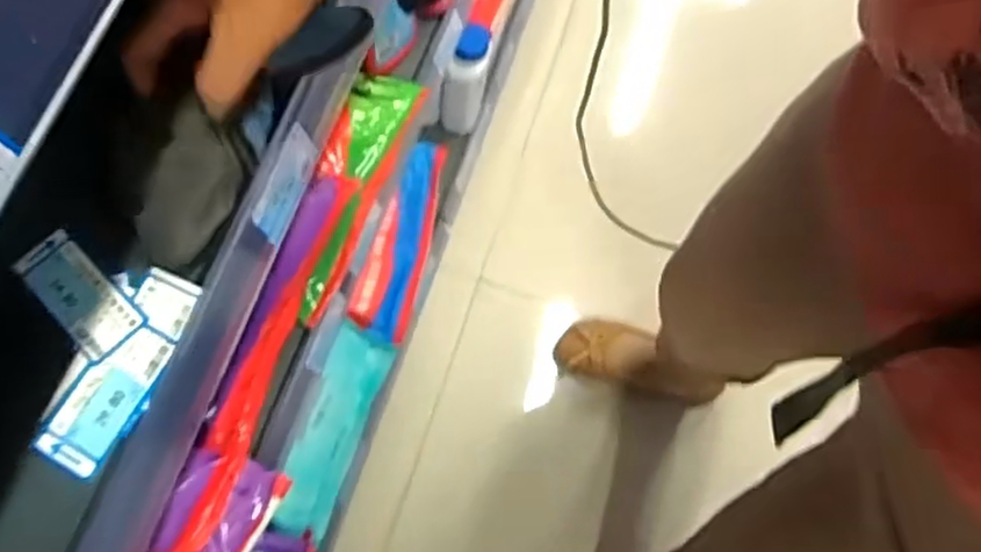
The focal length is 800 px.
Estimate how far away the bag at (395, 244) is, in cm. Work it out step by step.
Opposite edges: (439, 144), (372, 333)
Actual size ≈ 28.4 cm
Size in the image = √((439 - 372)² + (333 - 144)²) = 201 px
Depth = focal length · actual size / size in the image = 800 · 28.4 / 201 = 113.0 cm
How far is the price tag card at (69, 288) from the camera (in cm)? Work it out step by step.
Opposite edges: (35, 245), (117, 344)
Actual size ≈ 7.4 cm
Size in the image = √((117 - 35)² + (344 - 245)²) = 129 px
Depth = focal length · actual size / size in the image = 800 · 7.4 / 129 = 45.9 cm
